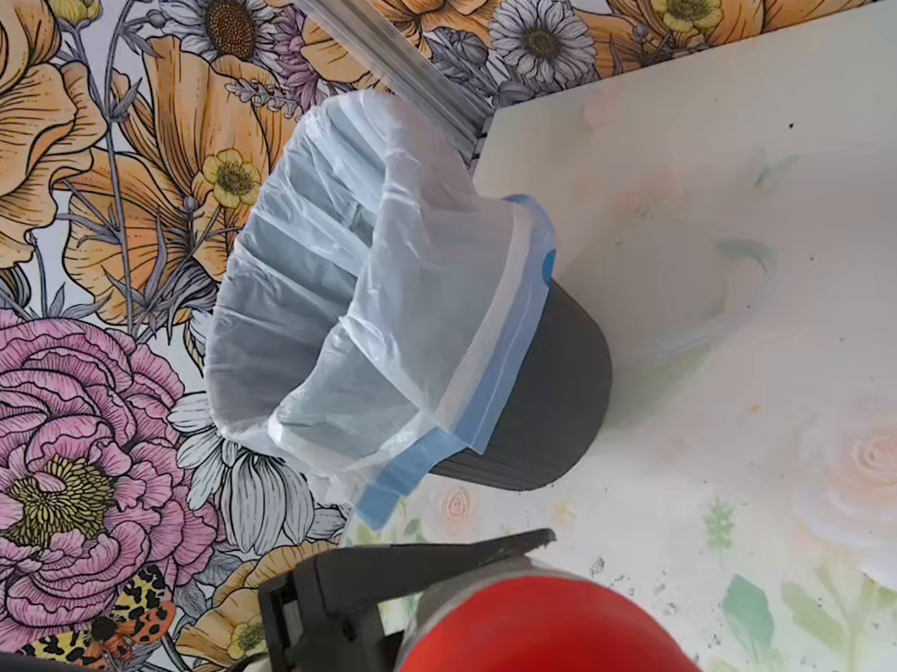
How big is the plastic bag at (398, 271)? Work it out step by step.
Actual size ~ 20.7 cm
Edge pixels: (292, 465), (460, 159)
Size in pixels = sqrt((460 - 292)**2 + (465 - 159)**2) = 349 px
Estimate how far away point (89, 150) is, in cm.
54.6
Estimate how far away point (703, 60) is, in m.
0.529
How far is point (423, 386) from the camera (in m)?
0.315
